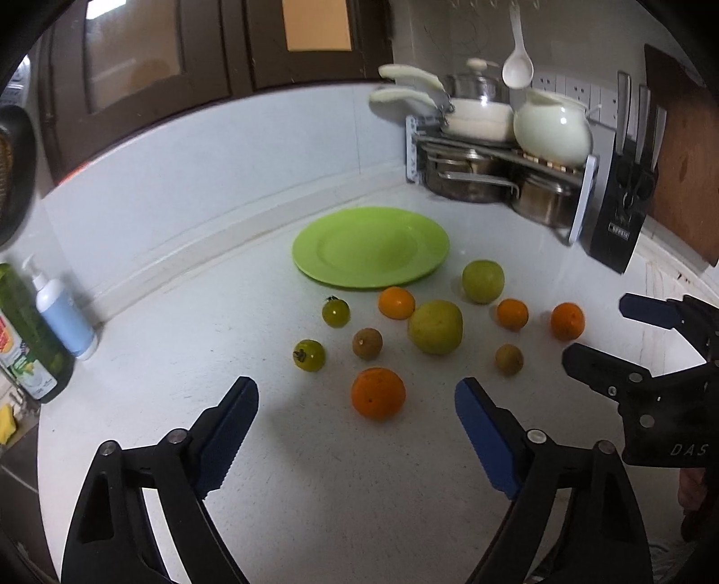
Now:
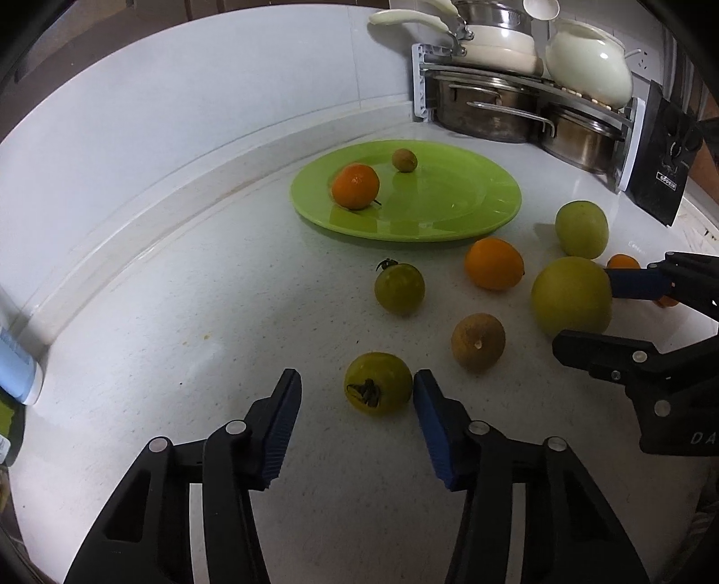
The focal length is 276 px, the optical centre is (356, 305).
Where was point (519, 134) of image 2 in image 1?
[491, 196]
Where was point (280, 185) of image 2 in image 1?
[289, 236]
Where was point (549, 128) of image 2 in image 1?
[515, 191]
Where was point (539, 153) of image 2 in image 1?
[506, 213]
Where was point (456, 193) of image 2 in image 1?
[403, 253]
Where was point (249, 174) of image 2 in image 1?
[269, 225]
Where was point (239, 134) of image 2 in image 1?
[263, 194]
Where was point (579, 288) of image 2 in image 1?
[430, 317]
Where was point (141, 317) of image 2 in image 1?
[186, 313]
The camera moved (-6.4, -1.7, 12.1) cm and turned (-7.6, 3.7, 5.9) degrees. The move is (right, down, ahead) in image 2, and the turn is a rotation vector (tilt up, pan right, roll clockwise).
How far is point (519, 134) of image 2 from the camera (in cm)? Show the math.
In image 1: (491, 196)
Lens distortion: too large to triangulate
Depth ≈ 34.4 cm
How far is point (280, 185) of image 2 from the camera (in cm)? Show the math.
In image 1: (289, 236)
Lens distortion: too large to triangulate
Depth ≈ 29.4 cm
